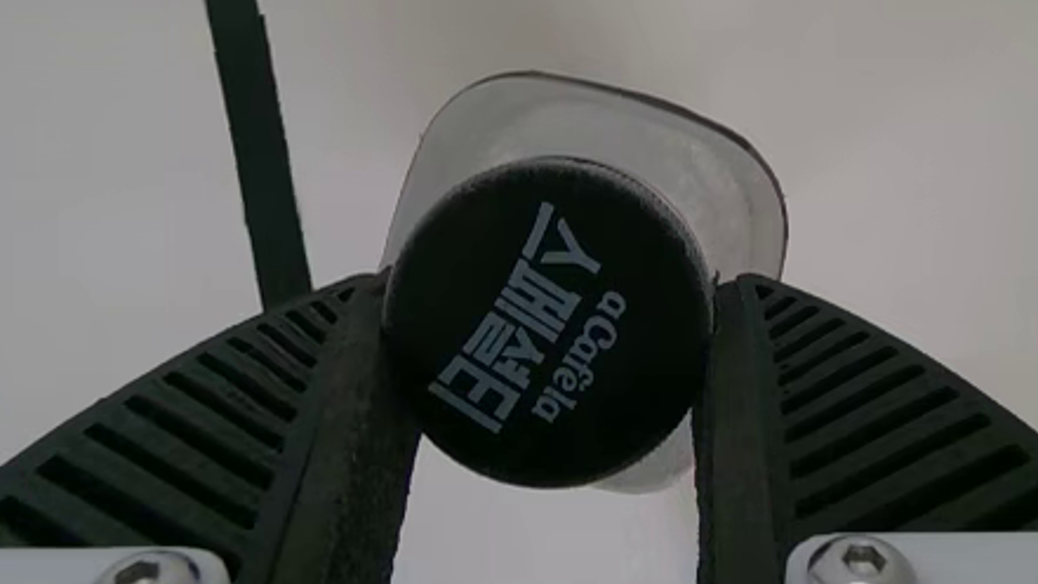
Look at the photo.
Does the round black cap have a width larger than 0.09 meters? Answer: No.
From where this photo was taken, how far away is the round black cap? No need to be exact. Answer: 0.11 meters.
